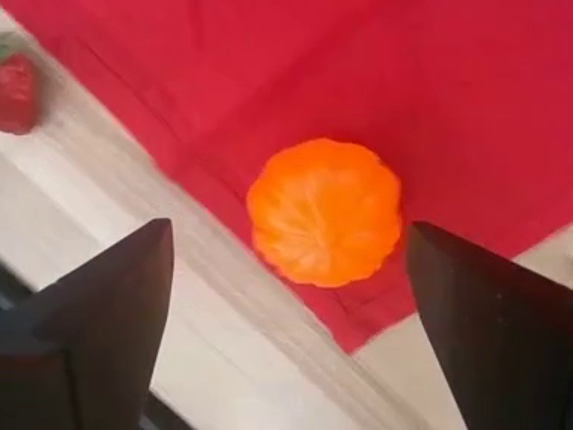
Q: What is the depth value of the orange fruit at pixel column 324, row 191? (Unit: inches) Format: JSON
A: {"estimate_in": 6.1}
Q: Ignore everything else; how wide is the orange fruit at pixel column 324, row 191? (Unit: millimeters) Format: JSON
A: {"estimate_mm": 50}
